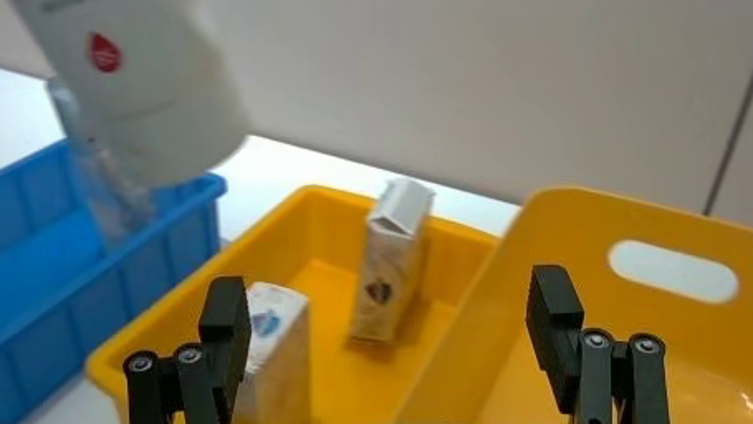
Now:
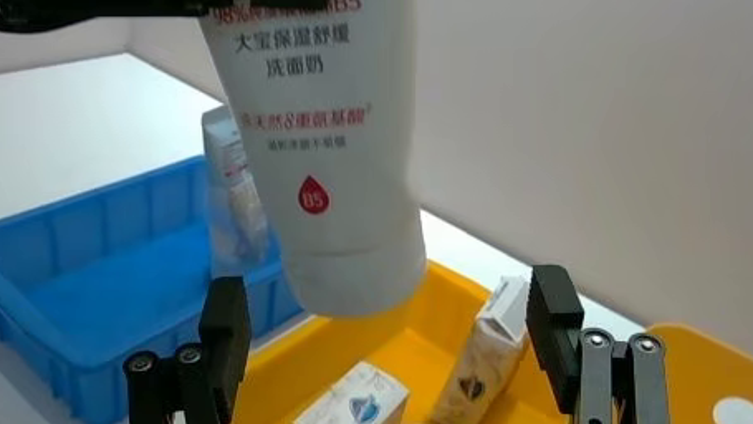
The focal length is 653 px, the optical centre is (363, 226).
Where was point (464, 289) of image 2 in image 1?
[354, 204]
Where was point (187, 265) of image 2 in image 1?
[78, 251]
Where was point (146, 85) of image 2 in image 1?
[2, 89]
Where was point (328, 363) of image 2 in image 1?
hidden
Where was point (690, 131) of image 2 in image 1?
[538, 9]
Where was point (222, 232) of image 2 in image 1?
[101, 202]
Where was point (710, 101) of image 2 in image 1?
out of view
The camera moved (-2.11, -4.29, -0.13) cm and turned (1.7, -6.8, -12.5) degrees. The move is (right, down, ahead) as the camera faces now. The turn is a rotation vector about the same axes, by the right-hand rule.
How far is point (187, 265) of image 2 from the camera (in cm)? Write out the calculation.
Same point in image 1: (78, 251)
Lens distortion: small
With the camera's turn undone = (78, 251) rotated by (-1.7, 6.8, 12.5) degrees = (165, 217)
Parallax in y = 217 - 265 = -48 px
Pixels from centre = 217 - 226 = -9 px
Depth = (focal length * move down - pixels from centre * move ahead) / parallax = (653 * (-4.29) - (-9) * (-0.13)) / (-48) = (-2801.37 - 1.17) / (-48) = -2802.54 / (-48) = 58.4 cm
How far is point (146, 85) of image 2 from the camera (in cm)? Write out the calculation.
Same point in image 1: (2, 89)
Lens distortion: small
With the camera's turn undone = (2, 89) rotated by (-1.7, 6.8, 12.5) degrees = (132, 53)
Parallax in y = 53 - 85 = -32 px
Pixels from centre = 53 - 226 = -173 px
Depth = (focal length * move down - pixels from centre * move ahead) / parallax = (653 * (-4.29) - (-173) * (-0.13)) / (-32) = (-2801.37 - 22.49) / (-32) = -2823.86 / (-32) = 88.2 cm
